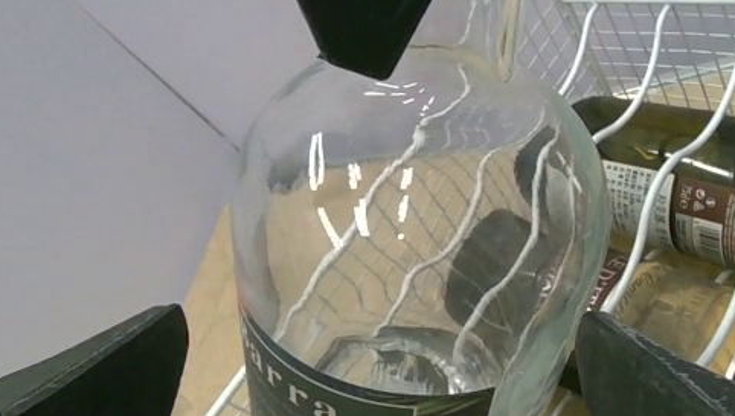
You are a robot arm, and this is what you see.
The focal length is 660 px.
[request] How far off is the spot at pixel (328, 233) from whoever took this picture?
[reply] 5.1 in
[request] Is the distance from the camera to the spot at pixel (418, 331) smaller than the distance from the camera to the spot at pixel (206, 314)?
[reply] yes
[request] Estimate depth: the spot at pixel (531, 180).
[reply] 5.0 in
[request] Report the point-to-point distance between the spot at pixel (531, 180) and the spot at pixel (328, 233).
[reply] 1.6 in
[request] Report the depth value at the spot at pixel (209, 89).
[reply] 26.1 in
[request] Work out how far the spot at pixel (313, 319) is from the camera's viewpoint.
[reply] 5.3 in
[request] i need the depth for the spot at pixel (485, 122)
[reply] 4.9 in
